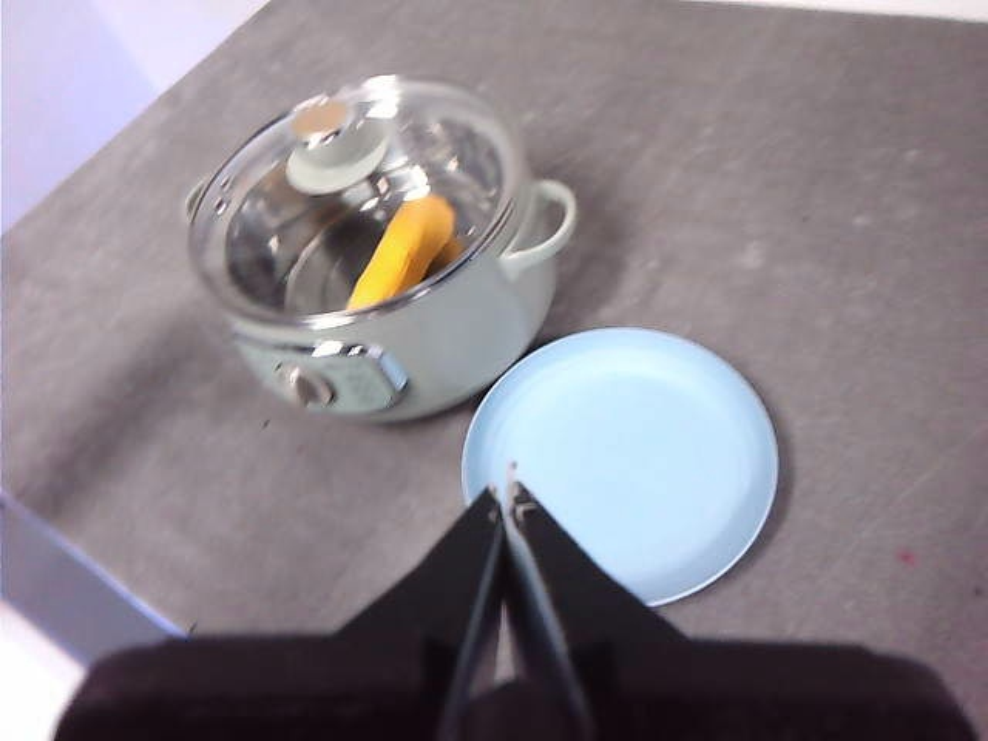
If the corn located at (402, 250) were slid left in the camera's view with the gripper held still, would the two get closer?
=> No
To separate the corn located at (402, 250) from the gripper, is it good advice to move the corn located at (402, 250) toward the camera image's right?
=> No
